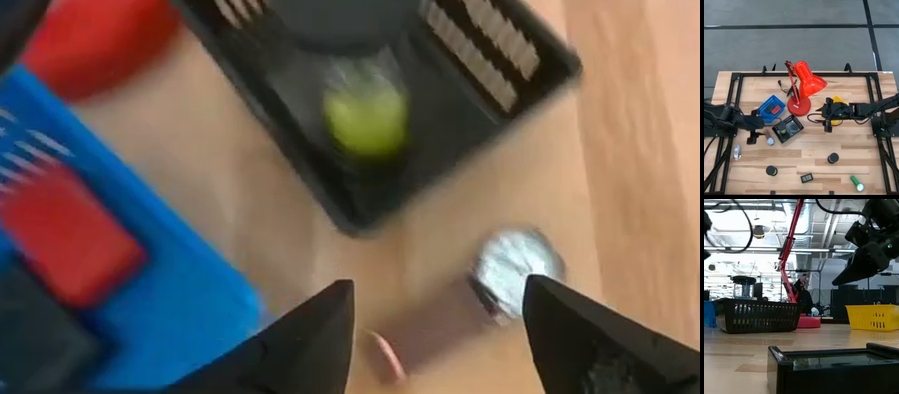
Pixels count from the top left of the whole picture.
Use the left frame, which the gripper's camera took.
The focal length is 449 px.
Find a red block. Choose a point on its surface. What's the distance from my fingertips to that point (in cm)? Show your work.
Where the fingertips would meet: pixel (444, 295), depth: about 11.0 cm
Red block: pixel (70, 234), depth: about 19.0 cm
Forward = object depth - fingertip depth = 19.0 - 11.0 = 8.0 cm
Right of the fingertips: about -15.3 cm
Down from the fingertips: about -1.2 cm
Straight-line distance = sqrt(forward^2 + right^2 + down^2) = sqrt(8.0^2 + (-15.3)^2 + (-1.2)^2) = 17.3 cm
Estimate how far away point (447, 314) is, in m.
0.188
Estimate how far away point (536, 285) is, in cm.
10.1
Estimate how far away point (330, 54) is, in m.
0.123
